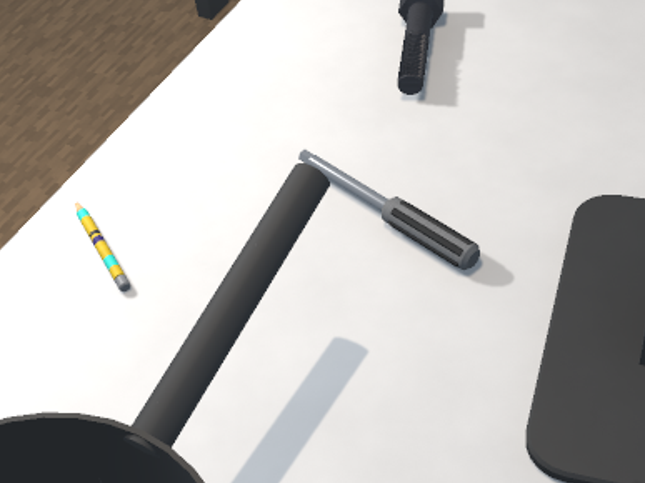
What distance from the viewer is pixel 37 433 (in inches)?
20.87

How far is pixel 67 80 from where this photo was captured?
7.192ft

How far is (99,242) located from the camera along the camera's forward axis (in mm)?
748

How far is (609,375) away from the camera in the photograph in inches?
24.89

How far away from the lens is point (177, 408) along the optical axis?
1.699 feet

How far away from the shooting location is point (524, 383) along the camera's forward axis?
2.118 ft

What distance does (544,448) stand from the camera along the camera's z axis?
0.604m

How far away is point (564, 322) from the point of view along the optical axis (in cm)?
66.1

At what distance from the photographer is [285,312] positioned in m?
0.700
